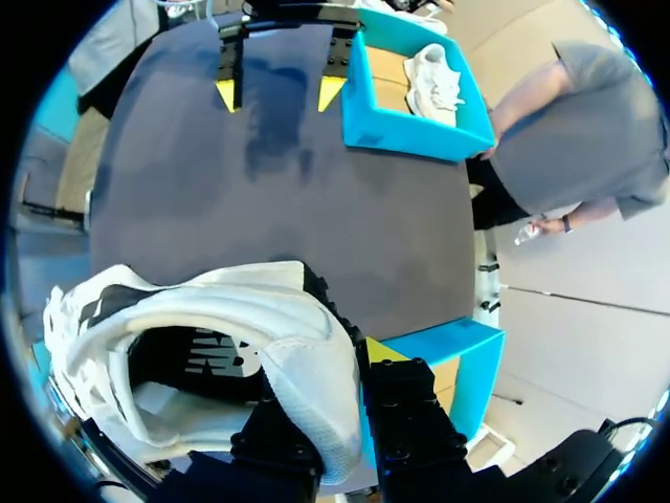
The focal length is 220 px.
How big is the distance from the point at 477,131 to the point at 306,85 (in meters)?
0.395

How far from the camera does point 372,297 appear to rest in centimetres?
43.3

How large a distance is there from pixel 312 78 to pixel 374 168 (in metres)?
0.267

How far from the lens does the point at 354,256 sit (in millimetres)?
418

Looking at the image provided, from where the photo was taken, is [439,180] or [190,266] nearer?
[190,266]

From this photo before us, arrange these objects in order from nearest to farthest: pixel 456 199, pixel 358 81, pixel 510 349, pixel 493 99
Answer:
pixel 358 81 → pixel 456 199 → pixel 493 99 → pixel 510 349

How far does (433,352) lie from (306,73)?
0.646 m

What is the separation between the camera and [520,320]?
126.9cm

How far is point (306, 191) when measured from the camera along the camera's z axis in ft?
1.269

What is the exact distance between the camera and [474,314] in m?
1.543

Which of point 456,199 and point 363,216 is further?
point 456,199

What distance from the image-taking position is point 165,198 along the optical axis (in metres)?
0.305

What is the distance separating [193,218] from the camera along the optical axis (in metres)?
0.327

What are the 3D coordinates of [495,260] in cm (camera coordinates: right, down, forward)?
(118.2, 2.2, 150.8)

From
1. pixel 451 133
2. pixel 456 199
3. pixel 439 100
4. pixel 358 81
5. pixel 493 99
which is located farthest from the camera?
pixel 493 99

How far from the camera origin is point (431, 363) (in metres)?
0.322

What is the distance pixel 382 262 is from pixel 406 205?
0.131 meters

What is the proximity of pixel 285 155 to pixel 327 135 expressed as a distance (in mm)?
94

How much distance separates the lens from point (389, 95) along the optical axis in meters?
0.422

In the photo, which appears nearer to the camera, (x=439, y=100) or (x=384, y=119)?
(x=384, y=119)

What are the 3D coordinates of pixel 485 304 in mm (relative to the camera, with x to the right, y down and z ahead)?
(1114, 384, 1543)

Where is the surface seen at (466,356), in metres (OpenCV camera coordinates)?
(0.313, 0.266, 0.489)

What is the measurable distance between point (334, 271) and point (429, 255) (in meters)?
0.217
